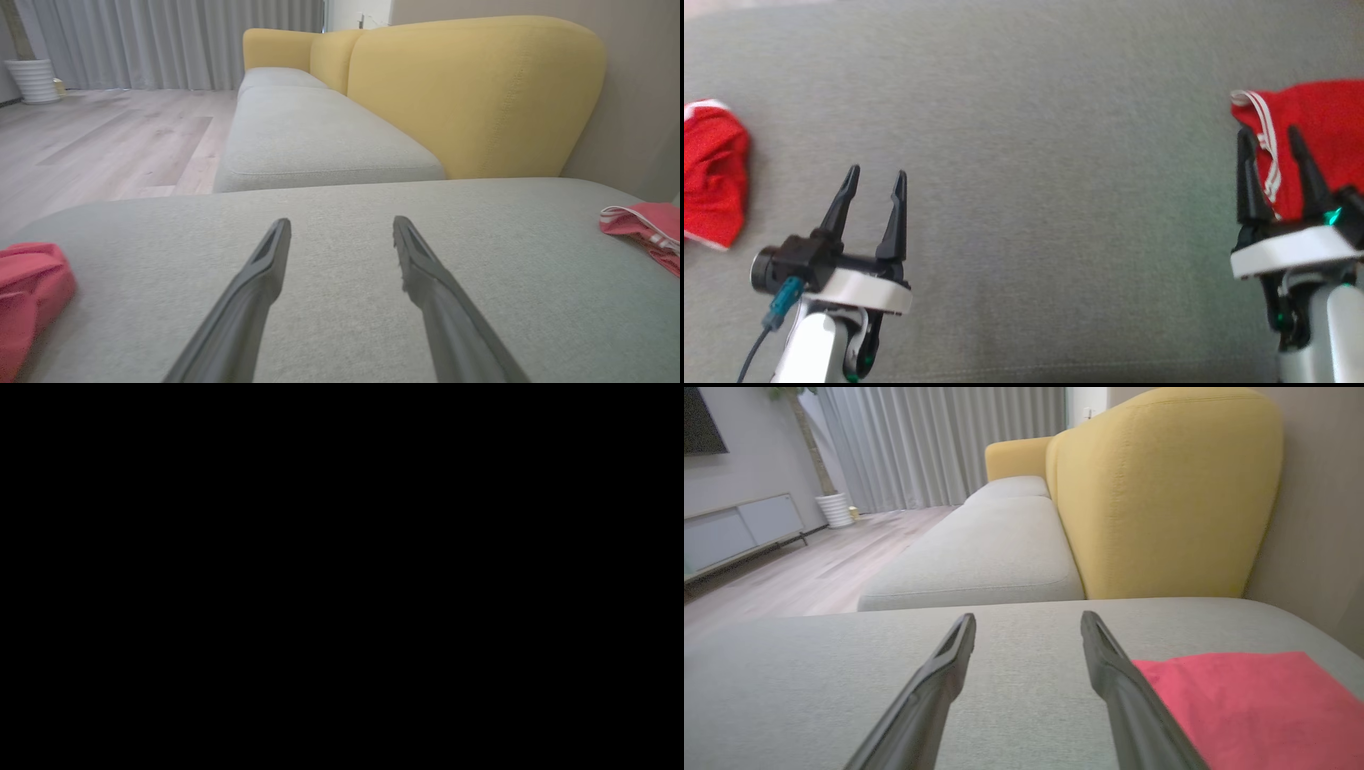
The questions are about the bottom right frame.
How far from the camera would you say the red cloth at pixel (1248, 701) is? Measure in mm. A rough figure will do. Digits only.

199

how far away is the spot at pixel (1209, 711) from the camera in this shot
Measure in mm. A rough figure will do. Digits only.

192

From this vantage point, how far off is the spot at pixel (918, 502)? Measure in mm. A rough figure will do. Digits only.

3722

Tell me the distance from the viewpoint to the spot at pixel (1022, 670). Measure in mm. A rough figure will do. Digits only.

293

